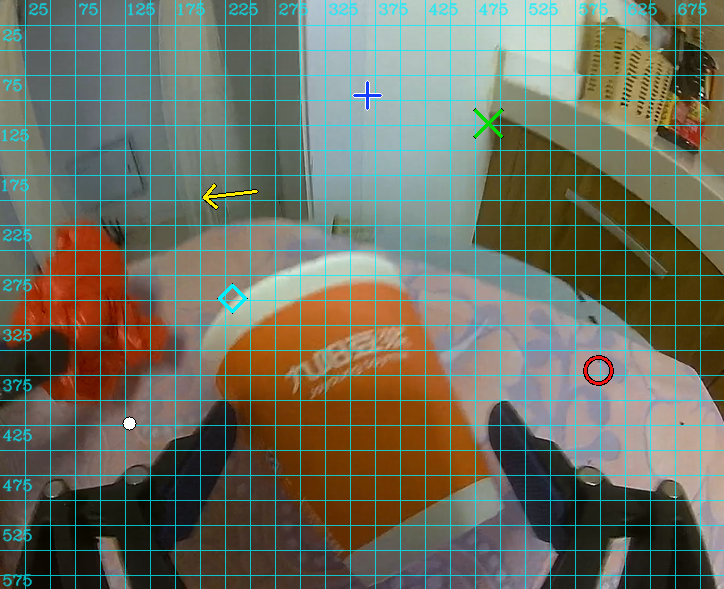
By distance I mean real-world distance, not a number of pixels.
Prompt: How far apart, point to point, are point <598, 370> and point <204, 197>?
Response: 74.9 centimeters.

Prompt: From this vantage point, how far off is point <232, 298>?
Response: 19.7 centimeters.

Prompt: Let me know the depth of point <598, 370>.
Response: 15.2 centimeters.

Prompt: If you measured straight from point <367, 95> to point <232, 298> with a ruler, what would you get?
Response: 26.6 centimeters.

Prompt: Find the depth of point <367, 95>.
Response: 32.0 centimeters.

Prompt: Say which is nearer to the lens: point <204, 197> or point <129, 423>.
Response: Point <129, 423>.

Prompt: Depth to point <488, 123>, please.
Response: 38.8 centimeters.

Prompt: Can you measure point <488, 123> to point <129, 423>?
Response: 49.0 centimeters.

